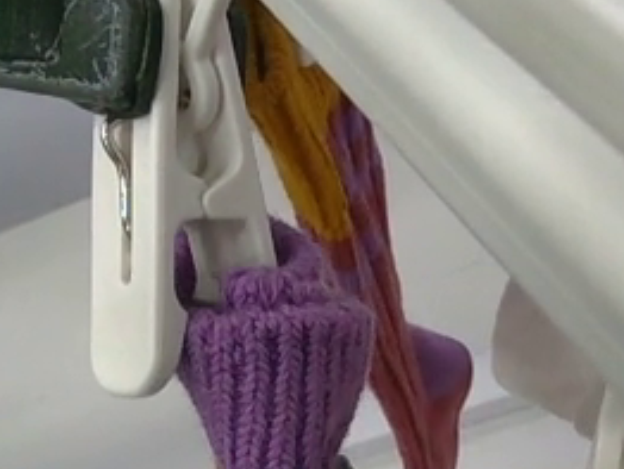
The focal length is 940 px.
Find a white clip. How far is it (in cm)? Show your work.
Location: (175, 165)
Endpoints: (94, 177), (258, 177)
Size in pixels = 258 − 94 = 164 px
True size ≈ 2.1 cm
Depth = focal length × true size / size in pixels = 940 × 2.1 / 164 = 12.0 cm
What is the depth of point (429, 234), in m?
0.599
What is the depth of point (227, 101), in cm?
11.8
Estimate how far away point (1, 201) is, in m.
0.790
